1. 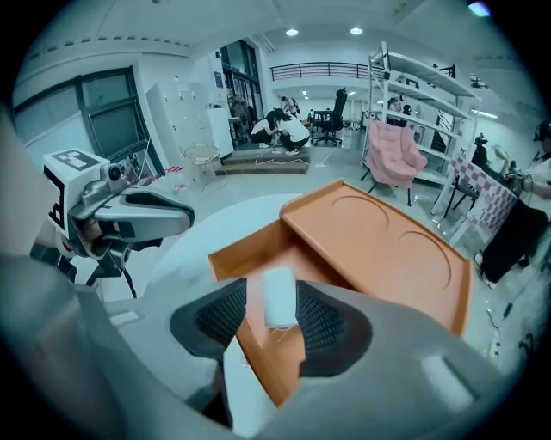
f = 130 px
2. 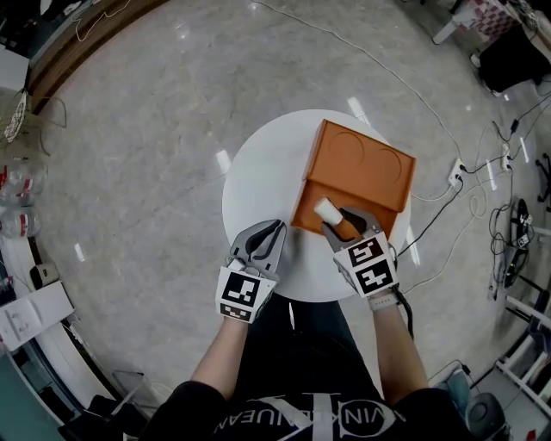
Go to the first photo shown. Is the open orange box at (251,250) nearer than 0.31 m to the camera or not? Yes.
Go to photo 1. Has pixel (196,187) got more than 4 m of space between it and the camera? No.
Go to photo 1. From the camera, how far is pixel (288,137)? 2.05 m.
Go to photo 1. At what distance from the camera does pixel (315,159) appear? 2.36 m.
